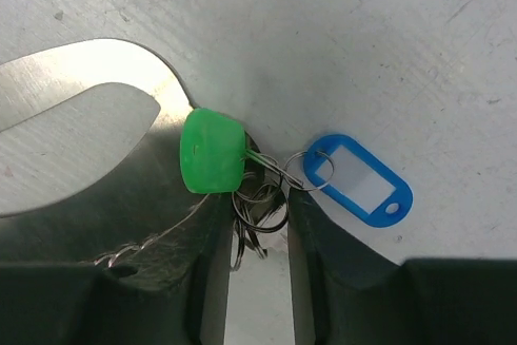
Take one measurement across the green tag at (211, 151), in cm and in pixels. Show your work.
Physical size ≈ 2.2 cm
Edges: (180, 151), (245, 151)
Size in the image = 245 − 180 = 65 px
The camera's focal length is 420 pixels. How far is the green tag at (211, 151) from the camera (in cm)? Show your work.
Distance from the camera = focal length × physical size ÷ size in the image = 420 × 2.2 ÷ 65 = 14.2 cm
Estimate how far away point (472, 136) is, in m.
0.148
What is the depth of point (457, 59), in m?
0.135
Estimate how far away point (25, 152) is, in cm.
14.5
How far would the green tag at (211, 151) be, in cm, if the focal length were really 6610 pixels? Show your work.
Distance from the camera = focal length × physical size ÷ size in the image = 6610 × 2.2 ÷ 65 = 223.7 cm
